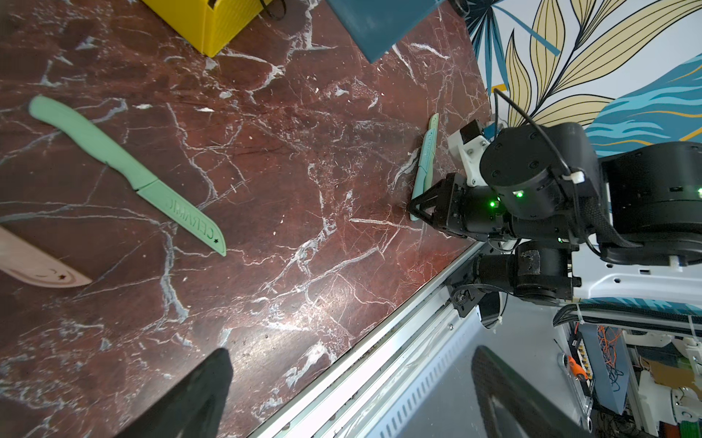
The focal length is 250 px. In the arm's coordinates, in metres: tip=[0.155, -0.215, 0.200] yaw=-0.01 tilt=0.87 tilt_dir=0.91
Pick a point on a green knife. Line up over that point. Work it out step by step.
Green knife: pixel (201, 222)
Going straight down, the gripper lands at: (240, 302)
Gap right in the image ≈ -0.041 m
Gap up in the image ≈ 0.072 m
Image right, in the arm's axes = (cos(yaw), sin(yaw)) = (cos(-0.01), sin(-0.01)) = (1.000, -0.010)
Image up, in the arm's axes = (-sin(yaw), cos(yaw)) = (0.010, 1.000)
Move = gap right × image right + gap up × image up = -0.041 × (1.000, -0.010) + 0.072 × (0.010, 1.000) = (-0.040, 0.072) m
Target = tip + move = (0.155, -0.215) + (-0.040, 0.072) = (0.115, -0.143) m
Distance to move = √((-0.040)² + 0.072²) = 0.082 m
Lined up already (within 0.02 m)? 0.082 ≥ 0.02, so no
